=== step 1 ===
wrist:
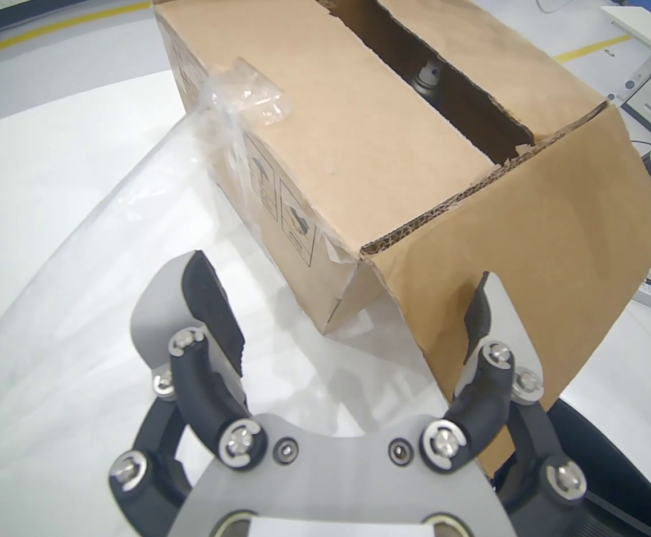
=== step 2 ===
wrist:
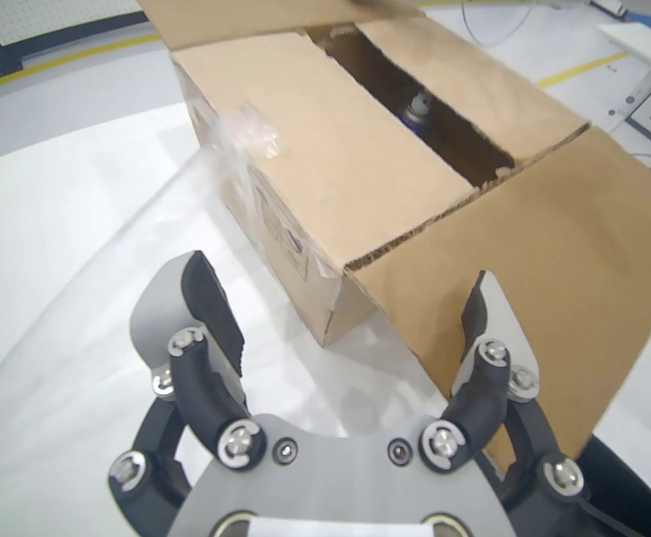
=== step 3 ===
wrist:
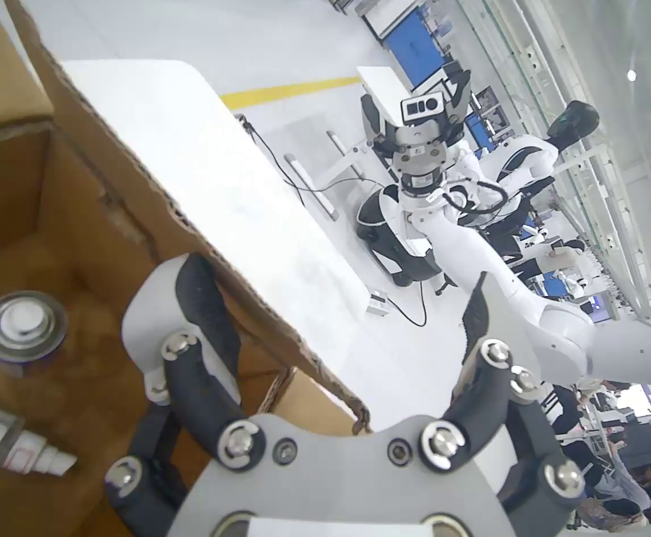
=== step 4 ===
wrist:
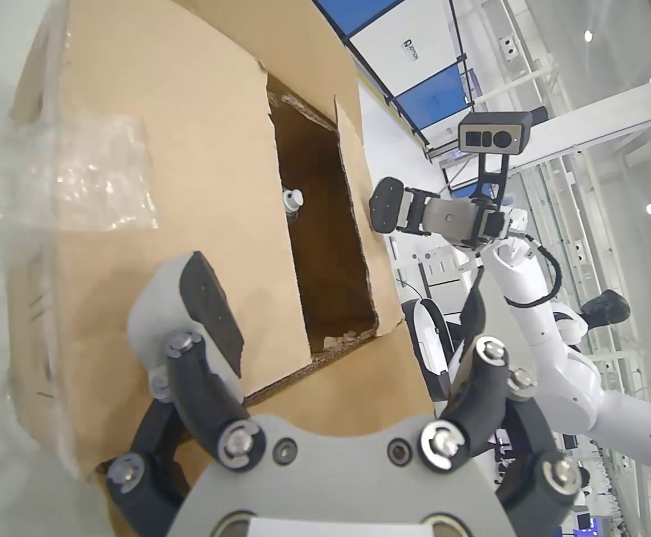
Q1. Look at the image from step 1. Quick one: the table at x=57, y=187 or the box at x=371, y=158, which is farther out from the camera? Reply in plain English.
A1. As for the box at x=371, y=158 and the table at x=57, y=187, the farther away is the table.

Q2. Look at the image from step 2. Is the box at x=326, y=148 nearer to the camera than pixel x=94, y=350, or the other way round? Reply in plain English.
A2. Of pixel x=94, y=350 and the box at x=326, y=148, nearest the camera position is the box at x=326, y=148.

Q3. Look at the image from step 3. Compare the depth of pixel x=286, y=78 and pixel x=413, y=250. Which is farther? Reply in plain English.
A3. Given pixel x=286, y=78 and pixel x=413, y=250, the farther one from the lens is pixel x=286, y=78.

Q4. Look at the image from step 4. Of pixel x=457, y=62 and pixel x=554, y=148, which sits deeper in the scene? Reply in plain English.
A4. Between pixel x=457, y=62 and pixel x=554, y=148, the object deeper in the scene is pixel x=554, y=148.

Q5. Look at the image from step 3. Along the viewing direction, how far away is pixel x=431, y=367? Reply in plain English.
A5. Measured from the camera, pixel x=431, y=367 is 198.0 cm away.

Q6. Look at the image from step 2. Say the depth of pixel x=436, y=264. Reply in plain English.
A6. Seen from the camera, pixel x=436, y=264 lies at a depth of 14.1 cm.

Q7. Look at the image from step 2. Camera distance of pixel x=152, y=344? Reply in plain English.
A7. The camera sees pixel x=152, y=344 at a depth of 8.2 cm.

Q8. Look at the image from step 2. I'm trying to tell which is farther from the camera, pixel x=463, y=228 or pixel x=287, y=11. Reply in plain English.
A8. Between pixel x=463, y=228 and pixel x=287, y=11, the greater distance from the camera belongs to pixel x=287, y=11.

